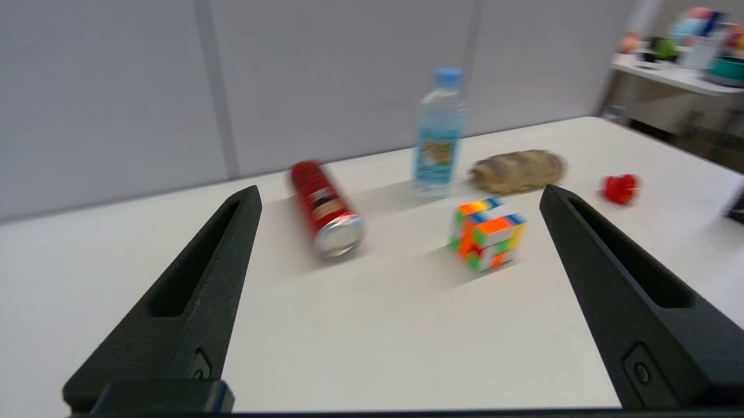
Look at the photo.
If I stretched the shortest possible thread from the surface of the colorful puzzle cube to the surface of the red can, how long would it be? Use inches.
4.1 inches
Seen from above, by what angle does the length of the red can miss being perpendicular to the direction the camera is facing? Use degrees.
61 degrees
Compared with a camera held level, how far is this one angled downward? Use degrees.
35 degrees
